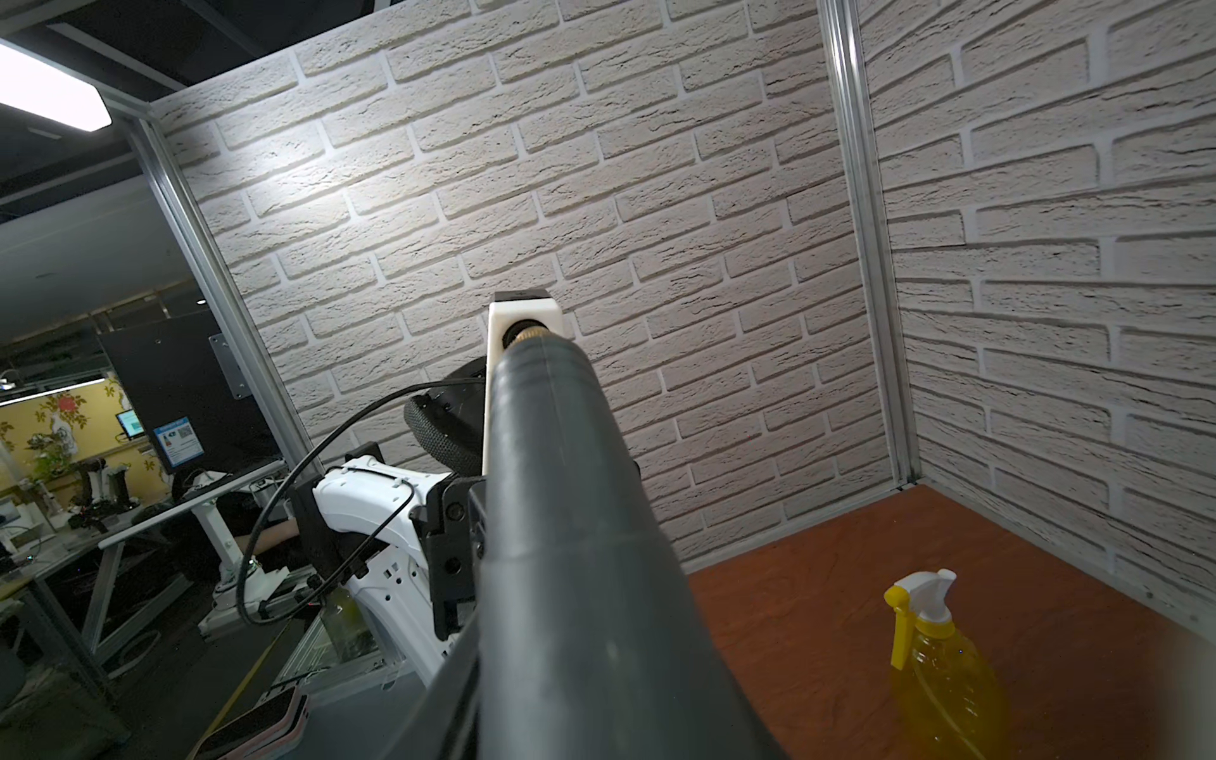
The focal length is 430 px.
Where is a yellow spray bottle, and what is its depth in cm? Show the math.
Pixel: (942, 672)
Opposite edges: (893, 689), (982, 656)
Span in pixels = √((982 - 893)² + (689 - 656)²) = 95 px
Real span ≈ 9.2 cm
Depth = focal length · real span / span in pixels = 430 · 9.2 / 95 = 41.6 cm
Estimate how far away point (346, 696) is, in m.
0.779
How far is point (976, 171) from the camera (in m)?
0.562
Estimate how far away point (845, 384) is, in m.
0.795
